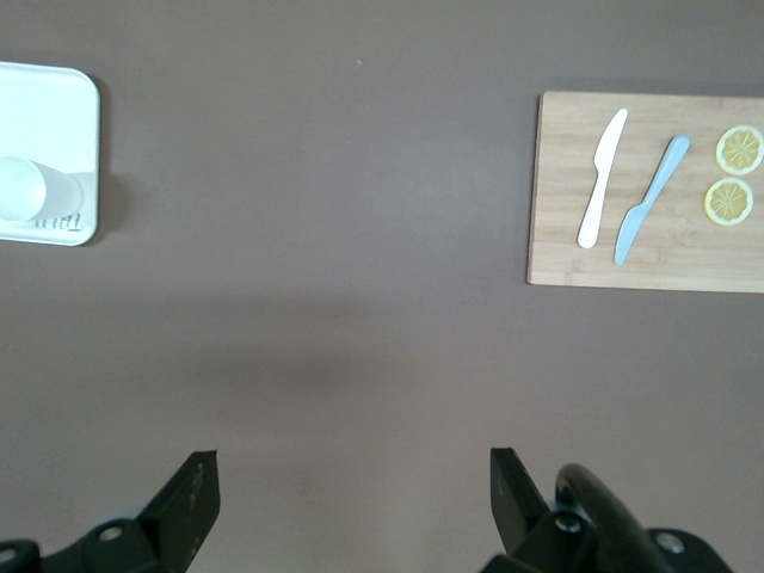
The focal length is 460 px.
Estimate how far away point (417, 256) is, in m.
0.601
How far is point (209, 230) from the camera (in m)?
0.601
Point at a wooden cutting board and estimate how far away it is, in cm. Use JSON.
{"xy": [683, 251], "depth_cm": 58.3}
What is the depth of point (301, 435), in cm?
62.7
